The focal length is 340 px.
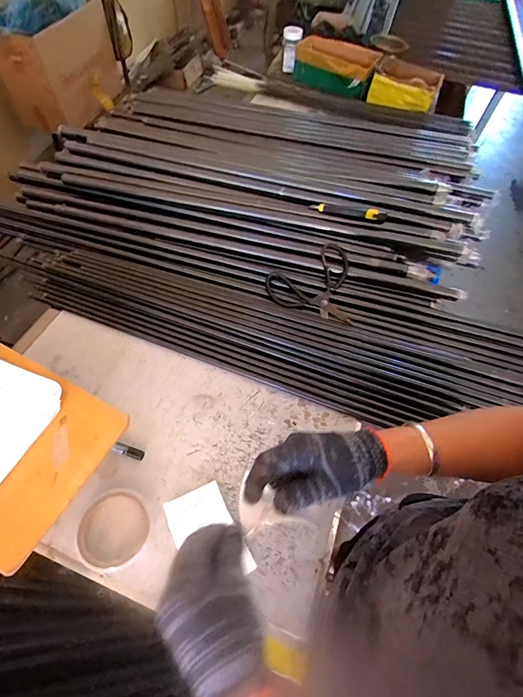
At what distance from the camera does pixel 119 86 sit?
5.841 ft

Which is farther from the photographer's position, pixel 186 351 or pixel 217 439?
pixel 186 351

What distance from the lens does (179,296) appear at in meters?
0.663

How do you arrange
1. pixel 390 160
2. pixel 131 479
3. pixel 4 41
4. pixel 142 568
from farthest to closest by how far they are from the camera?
1. pixel 4 41
2. pixel 390 160
3. pixel 131 479
4. pixel 142 568

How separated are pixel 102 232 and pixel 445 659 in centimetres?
80.6

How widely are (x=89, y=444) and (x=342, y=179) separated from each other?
28.10 inches

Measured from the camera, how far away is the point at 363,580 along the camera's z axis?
0.353 m

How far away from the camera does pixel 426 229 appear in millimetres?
719

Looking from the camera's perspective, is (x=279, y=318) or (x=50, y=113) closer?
(x=279, y=318)

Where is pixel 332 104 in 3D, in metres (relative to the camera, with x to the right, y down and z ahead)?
(0.224, -0.776, 1.095)

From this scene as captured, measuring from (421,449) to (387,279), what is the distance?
1.369 ft

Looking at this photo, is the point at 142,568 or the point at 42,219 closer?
the point at 142,568

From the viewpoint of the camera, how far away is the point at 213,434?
0.545 metres

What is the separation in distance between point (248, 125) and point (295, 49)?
498 millimetres

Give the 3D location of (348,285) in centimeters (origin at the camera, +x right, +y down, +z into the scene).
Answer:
(17.4, -12.5, 68.7)

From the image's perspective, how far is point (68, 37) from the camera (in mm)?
1380

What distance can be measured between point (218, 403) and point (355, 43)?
1271mm

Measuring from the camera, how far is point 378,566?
13.43 inches

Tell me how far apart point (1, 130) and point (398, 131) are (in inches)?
64.82

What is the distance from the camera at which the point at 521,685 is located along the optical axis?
174 millimetres

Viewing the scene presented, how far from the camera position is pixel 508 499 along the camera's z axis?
0.241m

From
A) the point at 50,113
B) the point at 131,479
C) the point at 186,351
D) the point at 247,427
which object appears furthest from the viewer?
the point at 50,113

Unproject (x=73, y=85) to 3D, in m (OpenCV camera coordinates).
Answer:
(-0.813, -1.135, 1.490)
